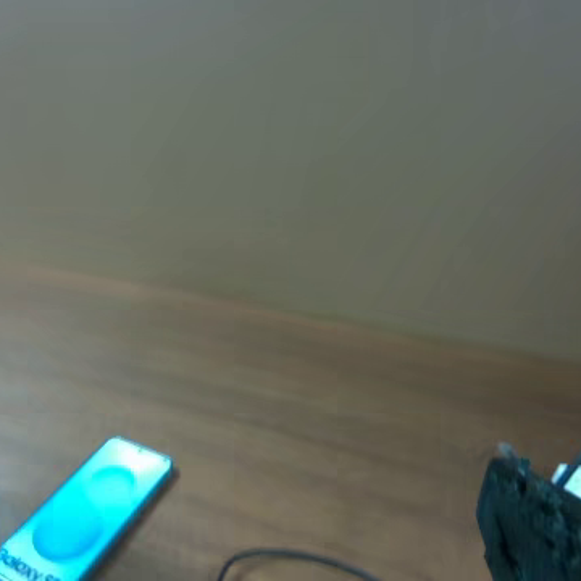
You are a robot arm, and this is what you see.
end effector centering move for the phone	12.3 centimetres left / 25.1 centimetres down
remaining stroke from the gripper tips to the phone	19.3 centimetres
